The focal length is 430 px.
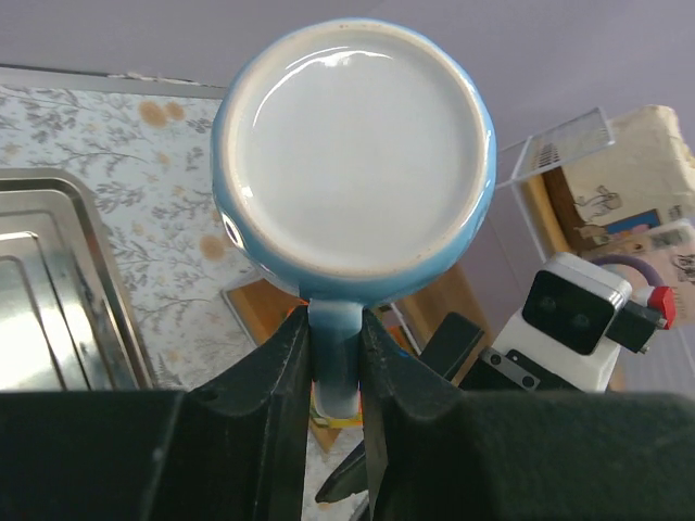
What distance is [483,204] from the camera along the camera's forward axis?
0.369 ft

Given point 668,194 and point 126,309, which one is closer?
point 668,194

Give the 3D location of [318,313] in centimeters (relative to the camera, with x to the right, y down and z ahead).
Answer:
(-0.6, 1.3, 11.8)

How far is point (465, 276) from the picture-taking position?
54.3 cm

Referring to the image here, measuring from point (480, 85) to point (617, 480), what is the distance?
686mm

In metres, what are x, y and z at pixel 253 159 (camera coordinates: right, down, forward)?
(-0.023, -0.028, 0.114)

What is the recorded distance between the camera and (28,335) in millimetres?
406

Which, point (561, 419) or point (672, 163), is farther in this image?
point (672, 163)

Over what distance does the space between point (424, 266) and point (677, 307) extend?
0.456 m

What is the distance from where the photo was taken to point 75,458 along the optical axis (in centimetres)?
3.1

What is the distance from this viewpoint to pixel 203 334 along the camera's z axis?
1.828 feet

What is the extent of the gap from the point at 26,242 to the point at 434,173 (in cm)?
46.4

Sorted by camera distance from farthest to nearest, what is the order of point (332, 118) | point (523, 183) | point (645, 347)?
point (523, 183)
point (645, 347)
point (332, 118)

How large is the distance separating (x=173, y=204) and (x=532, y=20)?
552 mm

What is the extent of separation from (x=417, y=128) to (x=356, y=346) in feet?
0.203

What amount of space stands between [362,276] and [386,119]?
4.3 centimetres

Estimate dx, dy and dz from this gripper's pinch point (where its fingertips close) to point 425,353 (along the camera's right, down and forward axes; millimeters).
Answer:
(49, 31, 87)

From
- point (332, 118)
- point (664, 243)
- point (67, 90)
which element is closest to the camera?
point (332, 118)

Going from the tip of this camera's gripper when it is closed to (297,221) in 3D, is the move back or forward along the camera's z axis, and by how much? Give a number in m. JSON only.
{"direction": "back", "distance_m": 0.038}

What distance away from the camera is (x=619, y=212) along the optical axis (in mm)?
408

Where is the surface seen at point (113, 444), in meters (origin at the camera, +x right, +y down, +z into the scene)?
(-0.017, 0.013, 0.031)

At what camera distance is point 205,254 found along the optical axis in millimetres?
595

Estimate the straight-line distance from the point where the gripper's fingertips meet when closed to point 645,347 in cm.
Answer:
17.3

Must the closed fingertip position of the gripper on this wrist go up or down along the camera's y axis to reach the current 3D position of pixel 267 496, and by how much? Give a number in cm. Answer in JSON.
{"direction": "down", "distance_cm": 1.7}

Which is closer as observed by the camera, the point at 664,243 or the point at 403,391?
the point at 403,391

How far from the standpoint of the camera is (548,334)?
24.0 centimetres

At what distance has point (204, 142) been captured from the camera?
0.650 metres
